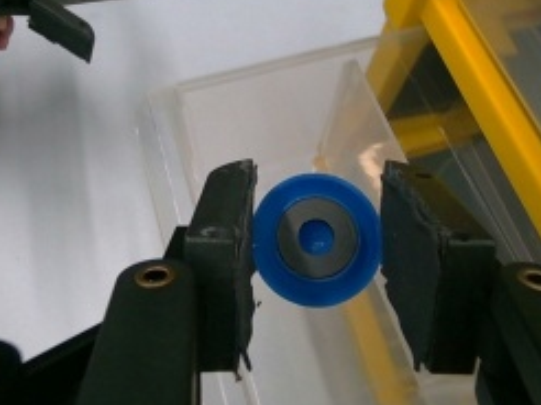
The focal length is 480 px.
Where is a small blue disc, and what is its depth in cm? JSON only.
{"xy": [317, 223], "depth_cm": 8.9}
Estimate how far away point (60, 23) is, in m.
0.270
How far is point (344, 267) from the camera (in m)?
0.087
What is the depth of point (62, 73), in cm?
39.0
